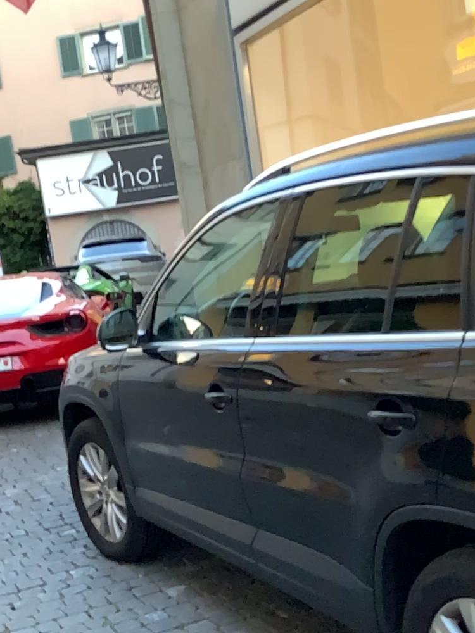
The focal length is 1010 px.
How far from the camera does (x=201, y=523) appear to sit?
11.6ft

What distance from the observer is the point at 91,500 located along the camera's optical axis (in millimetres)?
4482

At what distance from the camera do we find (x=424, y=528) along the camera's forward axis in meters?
2.57

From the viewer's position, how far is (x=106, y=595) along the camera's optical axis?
4074 millimetres

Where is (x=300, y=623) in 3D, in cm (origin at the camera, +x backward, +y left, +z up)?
(-360, -23, -112)

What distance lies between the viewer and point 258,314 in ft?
10.1

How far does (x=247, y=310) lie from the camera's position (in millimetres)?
3105

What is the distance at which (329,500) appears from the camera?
2.71 m

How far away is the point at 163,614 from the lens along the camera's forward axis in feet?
12.6

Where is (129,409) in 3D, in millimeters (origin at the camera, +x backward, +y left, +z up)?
(-3883, 417, -362)

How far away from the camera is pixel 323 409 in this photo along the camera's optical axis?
2.67m
